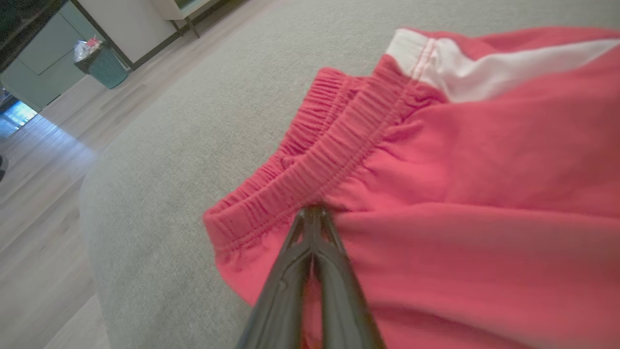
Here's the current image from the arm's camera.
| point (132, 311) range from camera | 16.9 centimetres. |
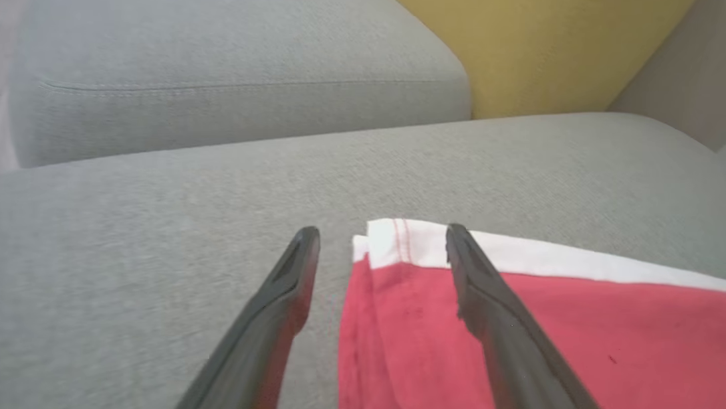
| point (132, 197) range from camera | 17.1 centimetres. |
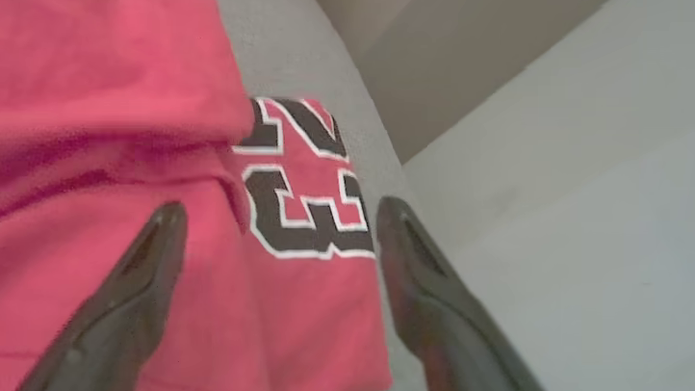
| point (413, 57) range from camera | 49.2 centimetres. |
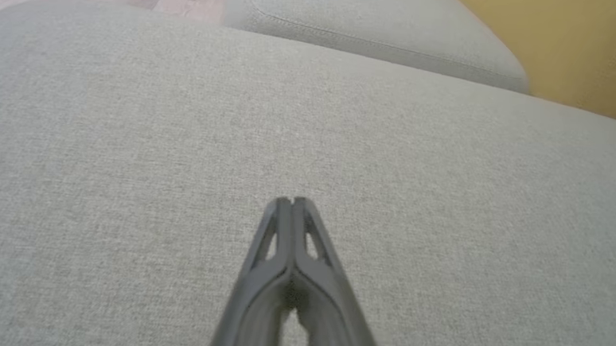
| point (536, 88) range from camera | 76.6 centimetres. |
